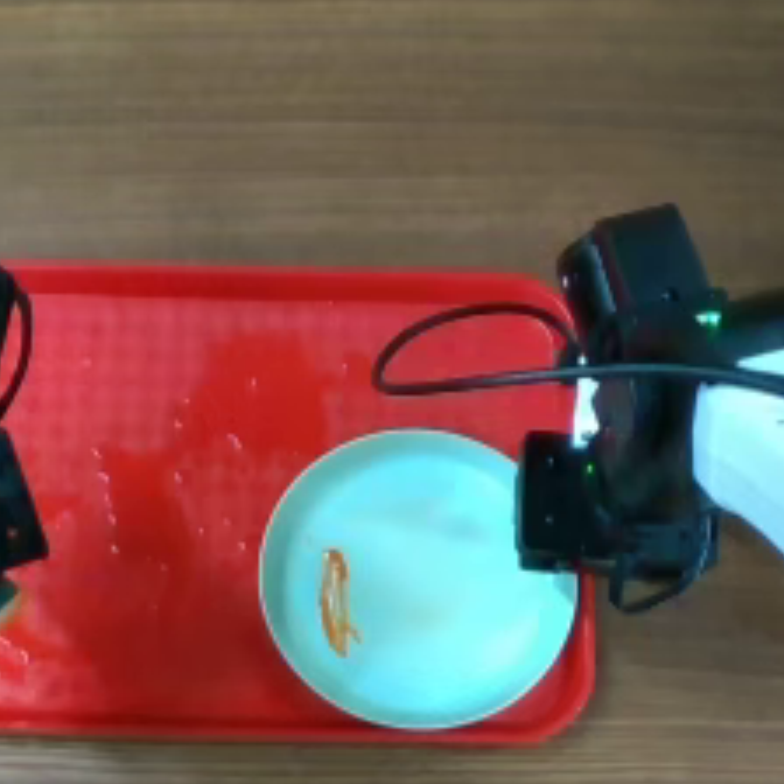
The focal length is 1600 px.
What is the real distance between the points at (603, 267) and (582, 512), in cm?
12.6
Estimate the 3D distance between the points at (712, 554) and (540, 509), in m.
0.090
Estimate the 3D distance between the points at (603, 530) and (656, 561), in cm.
3.6
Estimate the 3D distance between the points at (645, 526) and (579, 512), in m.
0.042
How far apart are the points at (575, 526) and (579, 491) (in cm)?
2.0
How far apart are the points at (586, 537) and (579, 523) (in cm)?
0.8
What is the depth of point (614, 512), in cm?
76.7
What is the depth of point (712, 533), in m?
0.810
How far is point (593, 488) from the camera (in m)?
0.773
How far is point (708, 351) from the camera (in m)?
0.624
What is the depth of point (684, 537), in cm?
80.8
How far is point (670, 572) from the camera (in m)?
0.824
